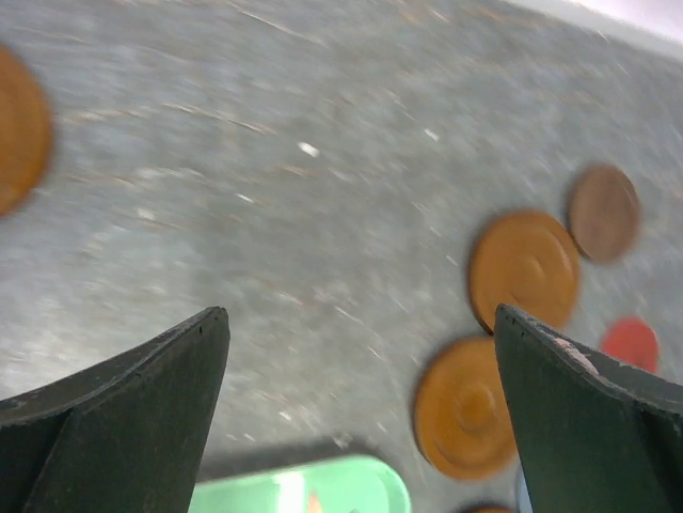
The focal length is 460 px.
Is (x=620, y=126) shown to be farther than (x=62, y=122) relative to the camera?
Yes

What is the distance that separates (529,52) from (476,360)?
26.1 cm

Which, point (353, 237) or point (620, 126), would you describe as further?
point (620, 126)

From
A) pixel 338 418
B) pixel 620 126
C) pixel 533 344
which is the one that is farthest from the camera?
pixel 620 126

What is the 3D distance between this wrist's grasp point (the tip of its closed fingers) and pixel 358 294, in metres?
0.178

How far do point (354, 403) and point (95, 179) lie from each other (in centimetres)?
21.8

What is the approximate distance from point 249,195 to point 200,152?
0.039 metres

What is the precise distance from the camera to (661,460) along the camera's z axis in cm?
6.3

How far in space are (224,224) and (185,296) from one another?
0.166ft

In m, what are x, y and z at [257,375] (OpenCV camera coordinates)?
(-0.054, 0.078, 0.303)

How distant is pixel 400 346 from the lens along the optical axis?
0.338 meters

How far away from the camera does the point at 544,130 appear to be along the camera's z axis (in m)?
0.386

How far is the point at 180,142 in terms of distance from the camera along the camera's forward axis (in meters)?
0.289

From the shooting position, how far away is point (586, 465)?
8.5cm

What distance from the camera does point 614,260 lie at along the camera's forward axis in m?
0.405

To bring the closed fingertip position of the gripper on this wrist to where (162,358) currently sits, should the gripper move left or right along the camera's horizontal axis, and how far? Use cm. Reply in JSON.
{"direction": "left", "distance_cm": 4.5}

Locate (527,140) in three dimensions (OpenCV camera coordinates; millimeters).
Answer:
(157, -97, 380)

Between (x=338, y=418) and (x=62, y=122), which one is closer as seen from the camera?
(x=62, y=122)

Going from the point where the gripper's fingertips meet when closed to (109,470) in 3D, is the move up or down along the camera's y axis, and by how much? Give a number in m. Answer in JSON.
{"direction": "down", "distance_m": 0.018}

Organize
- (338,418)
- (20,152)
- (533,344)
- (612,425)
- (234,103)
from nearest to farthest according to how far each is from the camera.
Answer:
(612,425) → (533,344) → (20,152) → (234,103) → (338,418)

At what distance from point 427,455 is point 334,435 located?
72mm

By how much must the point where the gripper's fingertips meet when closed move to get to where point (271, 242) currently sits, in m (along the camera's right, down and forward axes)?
(-0.051, -0.029, 0.158)

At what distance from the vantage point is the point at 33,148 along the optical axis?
0.255 m

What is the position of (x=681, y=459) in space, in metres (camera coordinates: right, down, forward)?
(0.046, 0.027, 0.059)

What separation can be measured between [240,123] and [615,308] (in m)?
0.364

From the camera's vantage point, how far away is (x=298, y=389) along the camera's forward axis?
0.312 metres

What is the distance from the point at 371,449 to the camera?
0.329 m
